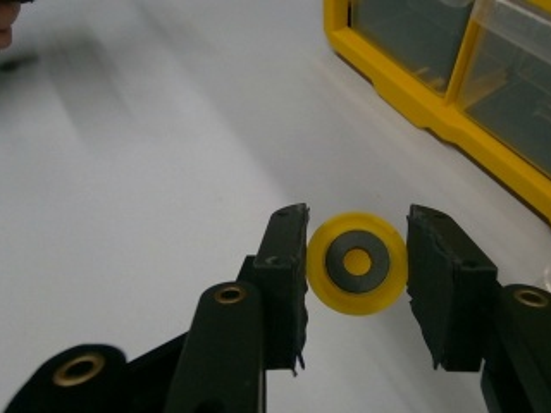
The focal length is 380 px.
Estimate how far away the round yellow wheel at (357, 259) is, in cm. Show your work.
Real size ≈ 2.4 cm
Endpoints: (357, 212), (357, 314)
Size in pixels = 314 - 212 = 102 px
Distance = focal length × real size / size in pixels = 380 × 2.4 / 102 = 8.9 cm
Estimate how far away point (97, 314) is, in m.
0.21
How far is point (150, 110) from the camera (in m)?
0.30
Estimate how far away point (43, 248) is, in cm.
23.2
